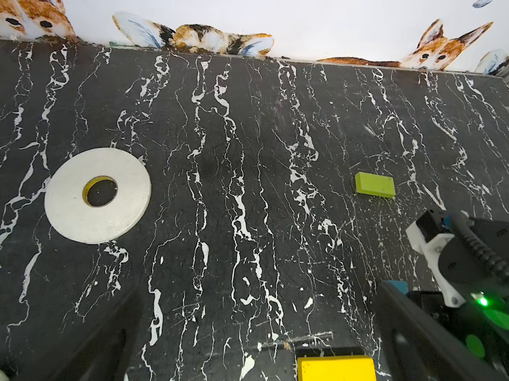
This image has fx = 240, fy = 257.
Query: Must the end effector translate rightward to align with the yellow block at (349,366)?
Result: yes
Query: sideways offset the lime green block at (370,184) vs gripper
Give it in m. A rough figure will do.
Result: 0.18 m to the right
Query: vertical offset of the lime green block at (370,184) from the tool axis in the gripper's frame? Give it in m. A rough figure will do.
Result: 0.12 m down
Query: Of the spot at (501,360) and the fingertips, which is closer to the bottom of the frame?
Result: the spot at (501,360)
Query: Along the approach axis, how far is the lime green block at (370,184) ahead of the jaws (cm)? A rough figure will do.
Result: roughly 27 cm
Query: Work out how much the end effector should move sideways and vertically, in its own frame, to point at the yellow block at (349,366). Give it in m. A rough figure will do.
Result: 0.10 m to the right and 0.23 m down
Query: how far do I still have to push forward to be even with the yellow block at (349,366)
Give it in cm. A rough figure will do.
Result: roughly 8 cm
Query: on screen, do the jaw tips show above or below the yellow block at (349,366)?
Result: above
